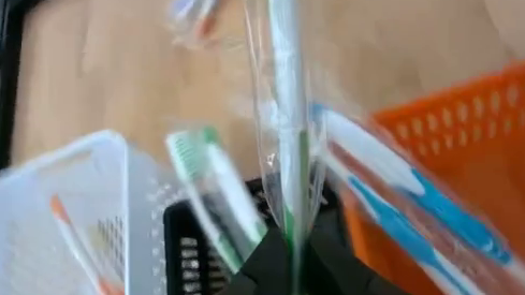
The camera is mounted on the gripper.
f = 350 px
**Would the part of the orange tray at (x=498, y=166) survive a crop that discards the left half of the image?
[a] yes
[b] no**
[a] yes

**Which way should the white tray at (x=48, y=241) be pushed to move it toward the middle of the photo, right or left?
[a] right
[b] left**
[a] right

